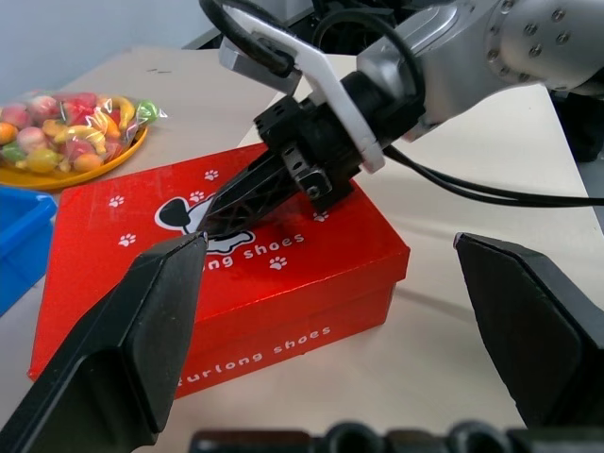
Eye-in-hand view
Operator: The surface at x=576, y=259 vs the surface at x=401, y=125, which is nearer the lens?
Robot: The surface at x=401, y=125
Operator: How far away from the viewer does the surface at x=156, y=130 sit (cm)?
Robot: Around 51.0 cm
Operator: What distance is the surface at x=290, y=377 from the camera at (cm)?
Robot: Around 24.5 cm
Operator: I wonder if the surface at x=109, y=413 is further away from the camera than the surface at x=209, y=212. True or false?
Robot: False
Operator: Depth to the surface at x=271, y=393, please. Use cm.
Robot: Around 23.8 cm
